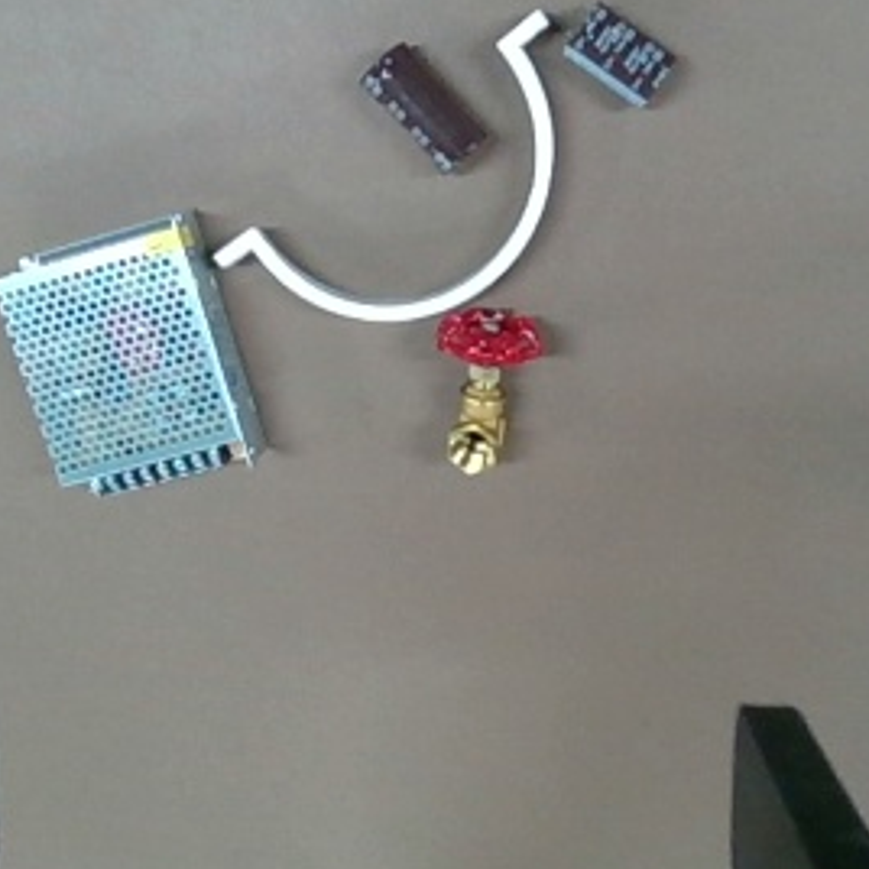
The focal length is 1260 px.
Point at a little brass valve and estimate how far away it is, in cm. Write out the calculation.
Pixel: (484, 335)
Opposite edges: (488, 311), (500, 453)
Apparent span = sqrt((500 - 488)^2 + (453 - 311)^2) = 143 px
True span ≈ 7.0 cm
Distance from the camera = focal length * true span / apparent span = 1260 * 7.0 / 143 = 61.7 cm
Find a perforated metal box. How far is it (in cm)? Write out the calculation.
Pixel: (118, 325)
Opposite edges: (91, 241), (165, 479)
Apparent span = sqrt((165 - 91)^2 + (479 - 241)^2) = 249 px
True span ≈ 12.4 cm
Distance from the camera = focal length * true span / apparent span = 1260 * 12.4 / 249 = 62.7 cm
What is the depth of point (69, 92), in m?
0.630
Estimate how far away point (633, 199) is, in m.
0.616
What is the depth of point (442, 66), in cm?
61.3
